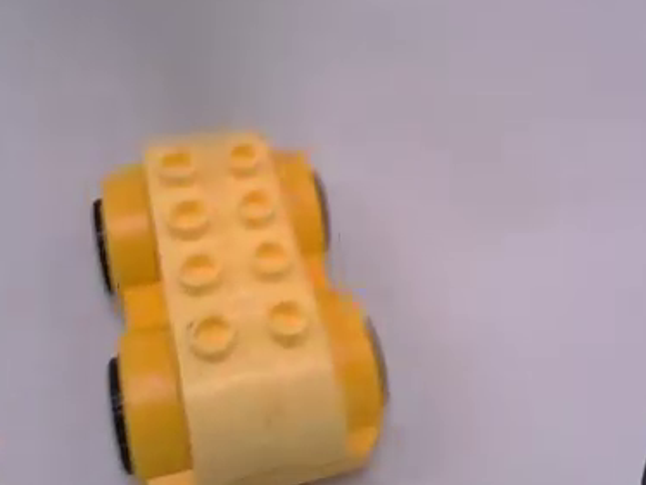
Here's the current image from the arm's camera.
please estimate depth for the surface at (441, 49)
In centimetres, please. approx. 27.2cm
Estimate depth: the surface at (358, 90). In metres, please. approx. 0.252m
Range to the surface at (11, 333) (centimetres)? approx. 18.1cm
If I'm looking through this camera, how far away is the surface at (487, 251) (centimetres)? approx. 21.3cm
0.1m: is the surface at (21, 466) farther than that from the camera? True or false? true
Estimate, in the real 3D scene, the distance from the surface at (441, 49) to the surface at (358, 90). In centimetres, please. approx. 4.5cm
